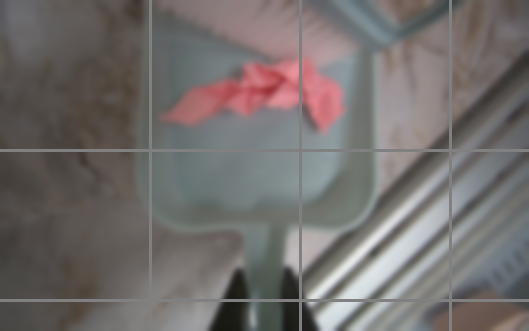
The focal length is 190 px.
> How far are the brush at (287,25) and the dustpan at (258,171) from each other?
7.2 cm
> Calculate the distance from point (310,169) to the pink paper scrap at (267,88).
5.3 cm
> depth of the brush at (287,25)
8.5 cm
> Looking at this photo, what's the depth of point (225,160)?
11.5 cm
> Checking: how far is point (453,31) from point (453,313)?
19.7 cm
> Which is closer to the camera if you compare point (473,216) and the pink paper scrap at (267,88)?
the pink paper scrap at (267,88)
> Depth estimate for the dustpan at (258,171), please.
11.7 cm
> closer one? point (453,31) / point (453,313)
point (453,31)
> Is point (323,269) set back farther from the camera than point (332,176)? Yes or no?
yes
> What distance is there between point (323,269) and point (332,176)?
7.2 cm
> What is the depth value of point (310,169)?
12.0 cm
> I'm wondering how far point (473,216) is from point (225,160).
20.0 cm
